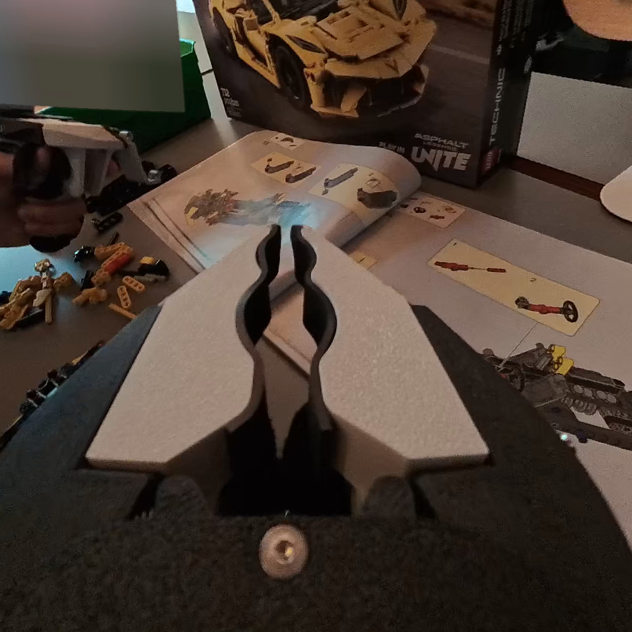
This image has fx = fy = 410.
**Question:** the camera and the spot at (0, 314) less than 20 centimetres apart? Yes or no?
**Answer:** No

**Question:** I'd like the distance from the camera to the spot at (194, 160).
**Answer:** Looks like 49.3 centimetres.

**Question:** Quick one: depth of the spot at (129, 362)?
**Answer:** The depth is 8.0 centimetres.

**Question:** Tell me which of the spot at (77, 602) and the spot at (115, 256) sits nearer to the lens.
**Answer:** Looks like the spot at (77, 602).

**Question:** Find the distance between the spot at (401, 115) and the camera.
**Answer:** The depth is 34.7 centimetres.

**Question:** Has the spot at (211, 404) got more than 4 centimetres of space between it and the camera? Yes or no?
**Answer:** Yes

